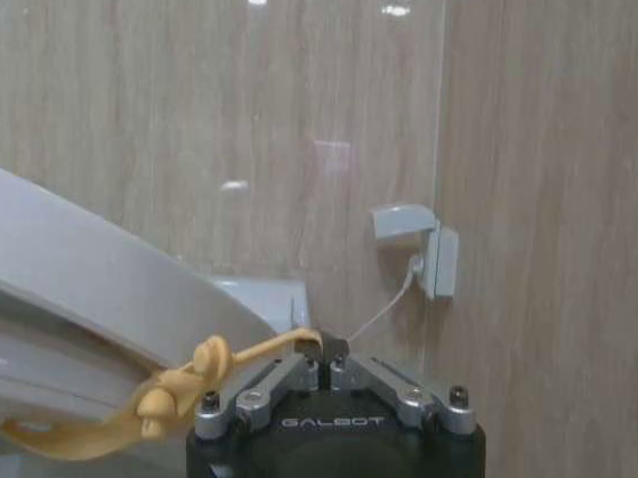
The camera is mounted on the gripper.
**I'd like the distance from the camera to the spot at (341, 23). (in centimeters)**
The depth is 77.1 centimeters.

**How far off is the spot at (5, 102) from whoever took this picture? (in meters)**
Close to 0.751 meters.

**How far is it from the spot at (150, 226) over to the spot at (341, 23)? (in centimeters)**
Looks like 52.3 centimeters.

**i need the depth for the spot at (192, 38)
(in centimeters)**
It's about 76.5 centimeters away.

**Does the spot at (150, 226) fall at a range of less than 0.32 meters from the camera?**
No

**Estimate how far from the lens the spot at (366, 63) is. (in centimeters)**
Looks like 77.8 centimeters.

